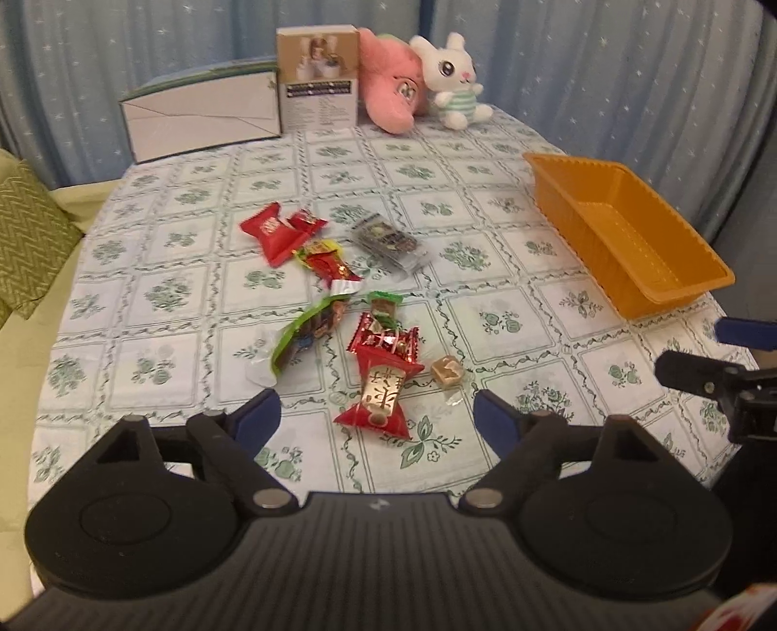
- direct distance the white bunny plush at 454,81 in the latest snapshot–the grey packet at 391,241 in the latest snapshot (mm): 402
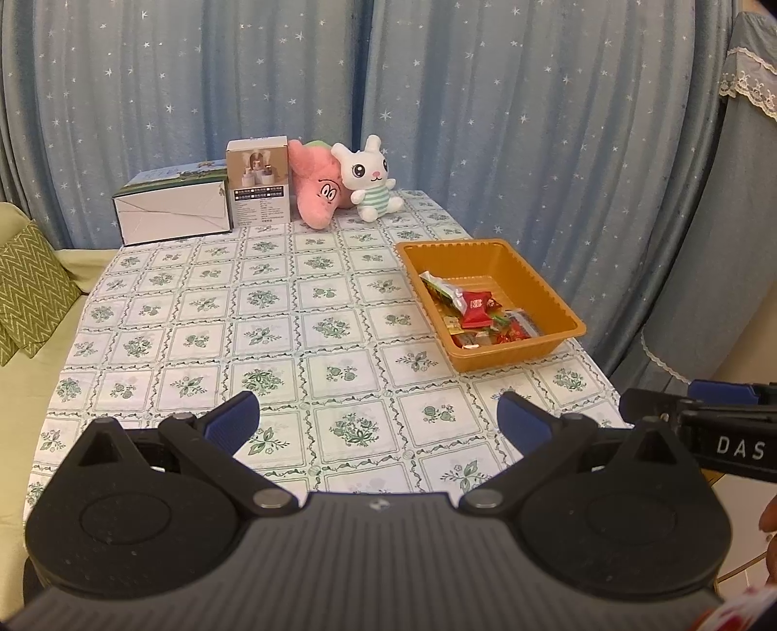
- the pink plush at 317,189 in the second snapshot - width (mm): 107
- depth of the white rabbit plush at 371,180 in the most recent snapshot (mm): 757
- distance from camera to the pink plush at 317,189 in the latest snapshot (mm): 761
